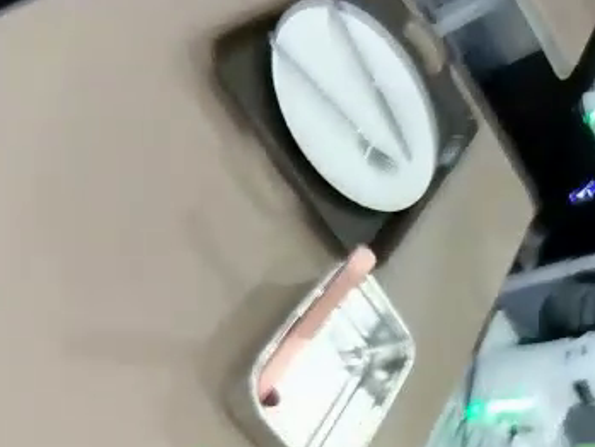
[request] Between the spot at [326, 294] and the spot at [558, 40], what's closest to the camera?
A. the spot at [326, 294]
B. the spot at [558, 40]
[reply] A
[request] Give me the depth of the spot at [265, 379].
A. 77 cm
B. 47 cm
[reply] B
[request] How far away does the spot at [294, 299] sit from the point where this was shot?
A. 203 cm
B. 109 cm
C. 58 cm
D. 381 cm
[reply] C
